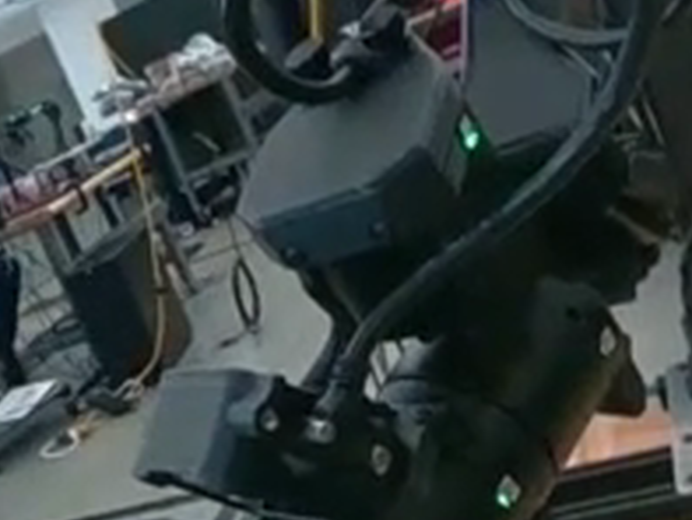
range offset the surface at x=588, y=447 behind the surface at x=338, y=61: 0.48 m.
the surface at x=29, y=332 depth (from camera): 5.20 m.
Euclidean distance the surface at x=29, y=332 to the surface at x=356, y=514: 5.12 m.
the surface at x=184, y=93 minus the surface at x=173, y=339 depth: 0.90 m.
the surface at x=338, y=61 to the surface at x=173, y=339 straight line: 4.33 m.
closer: the surface at x=110, y=159 or the surface at x=356, y=514: The surface at x=356, y=514.
